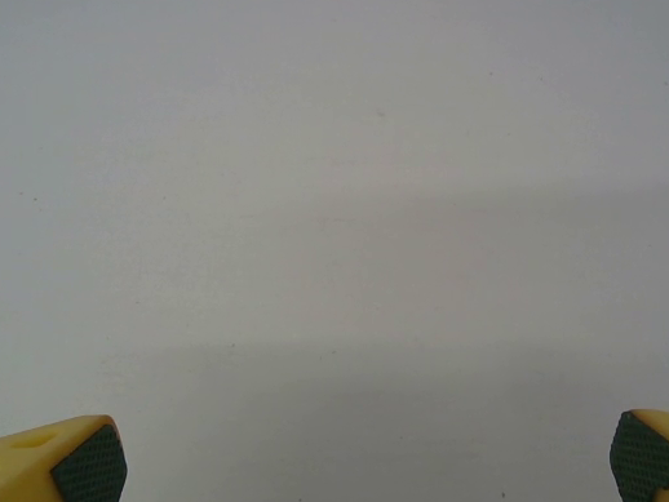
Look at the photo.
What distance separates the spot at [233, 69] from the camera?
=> ~11.5 in
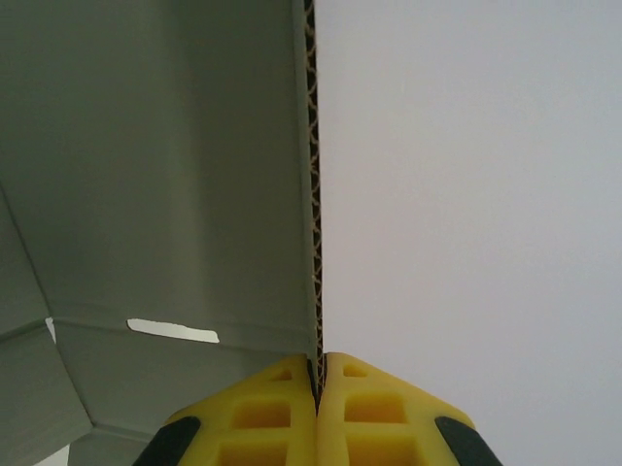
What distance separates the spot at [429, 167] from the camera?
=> ~16.2 in
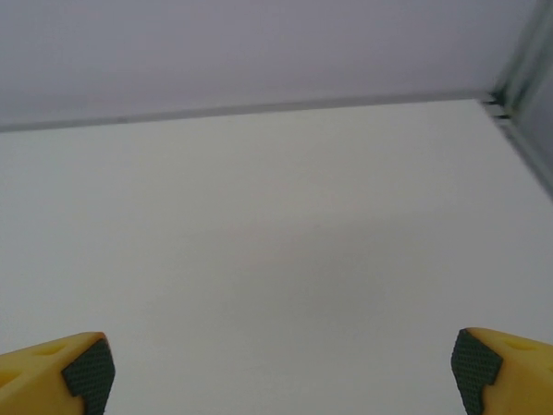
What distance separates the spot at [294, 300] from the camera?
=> ~10.8 in
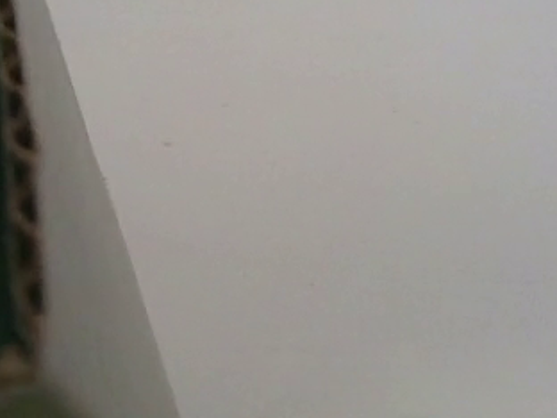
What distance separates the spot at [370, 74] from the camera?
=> ~11.2 in
